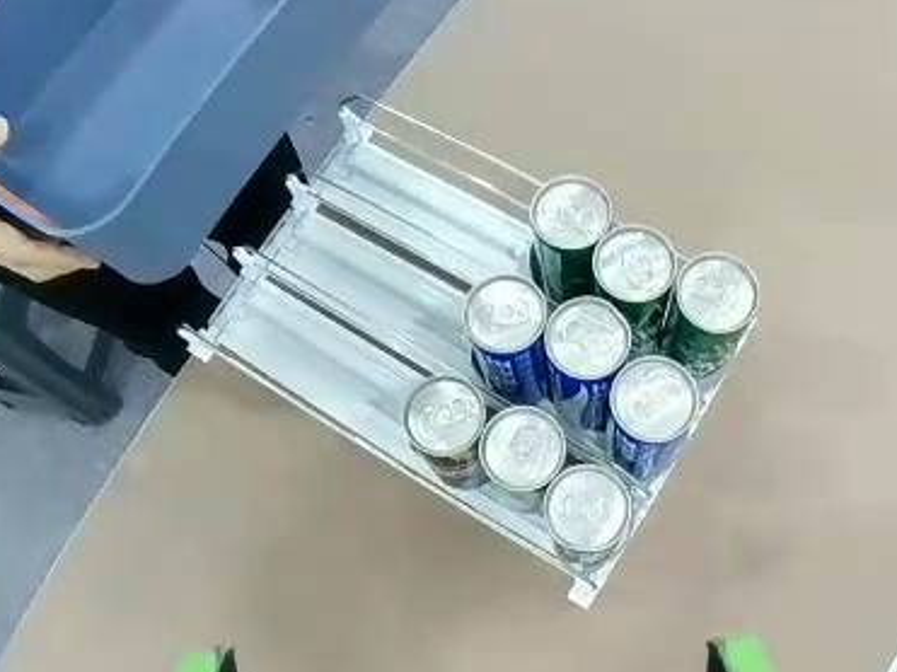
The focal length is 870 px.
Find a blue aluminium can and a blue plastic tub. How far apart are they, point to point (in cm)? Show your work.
Blue aluminium can: at (586, 332), depth: about 51.2 cm
Blue plastic tub: at (168, 30), depth: about 52.7 cm
Offset across the image: about 34.3 cm
Depth offset = 52.7 - 51.2 = 1.5 cm
Distance = sqrt(offset across the image^2 + depth offset^2) = sqrt(34.3^2 + 1.5^2) = 34.3 cm
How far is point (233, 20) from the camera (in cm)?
52.4
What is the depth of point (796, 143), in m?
0.684
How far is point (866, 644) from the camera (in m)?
0.575
